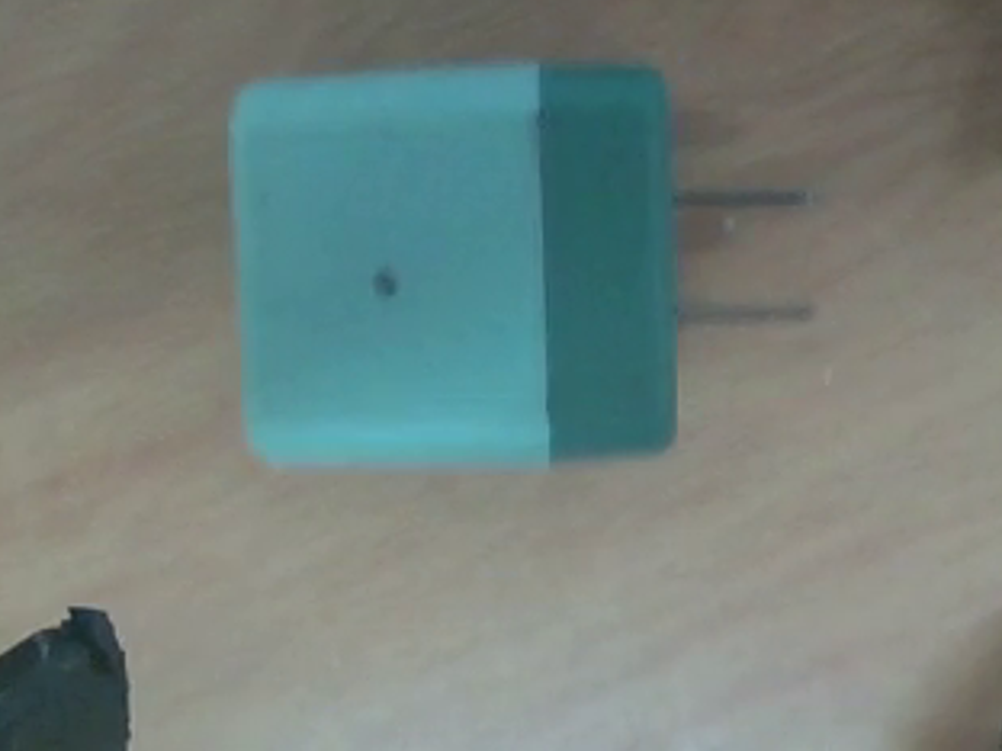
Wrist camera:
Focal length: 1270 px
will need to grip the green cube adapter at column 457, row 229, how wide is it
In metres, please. 0.044 metres or so.
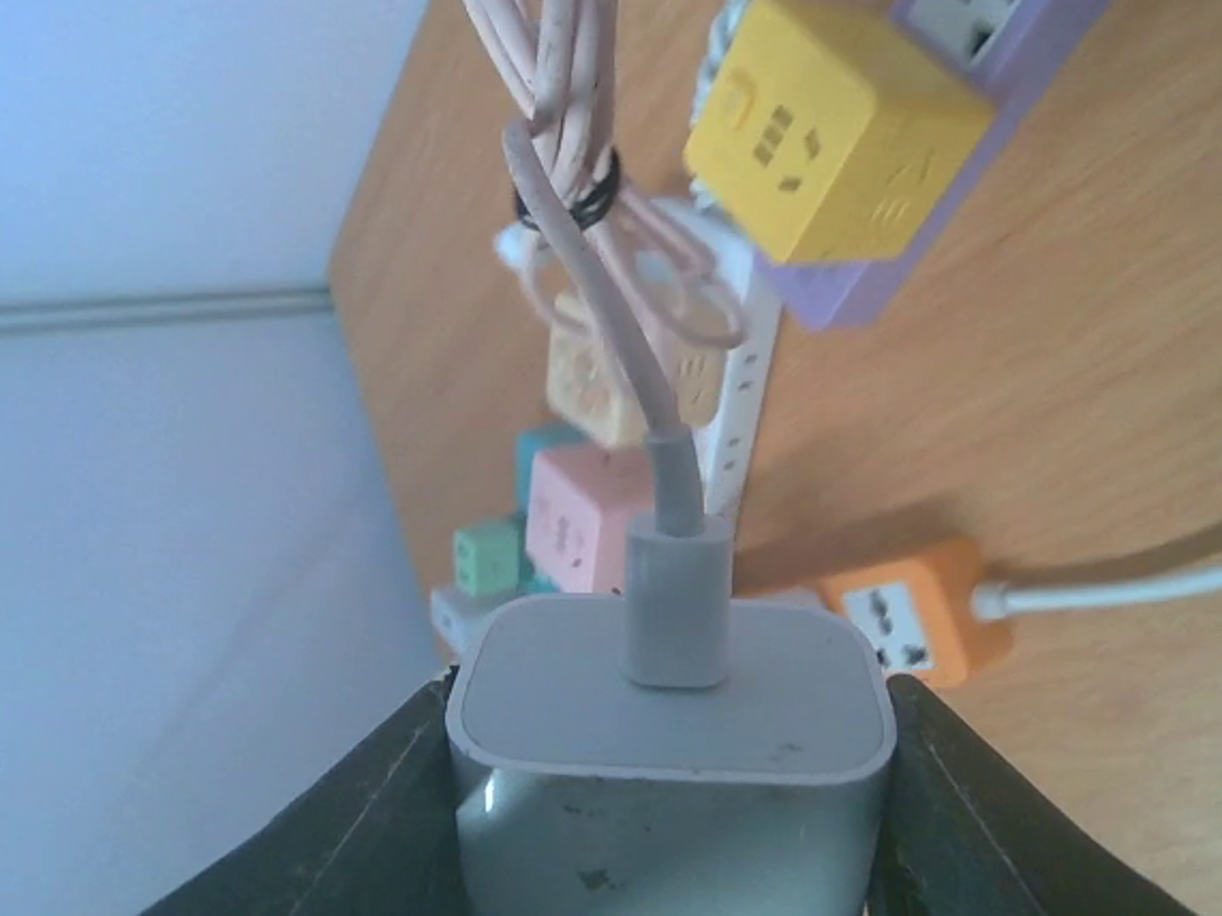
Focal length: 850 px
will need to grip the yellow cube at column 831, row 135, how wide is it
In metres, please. 0.080 metres or so.
